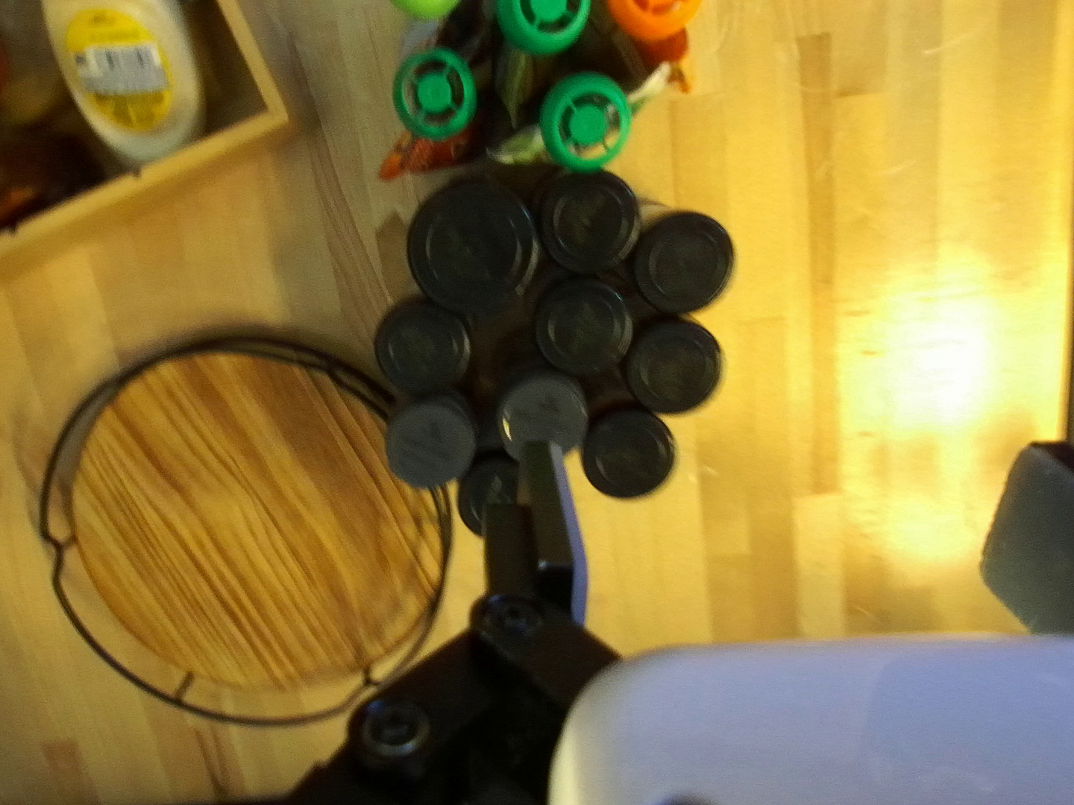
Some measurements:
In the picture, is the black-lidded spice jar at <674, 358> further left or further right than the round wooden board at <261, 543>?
Right.
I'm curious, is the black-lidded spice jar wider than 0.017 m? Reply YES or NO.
YES.
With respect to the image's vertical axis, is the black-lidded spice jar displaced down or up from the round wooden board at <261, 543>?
Up.
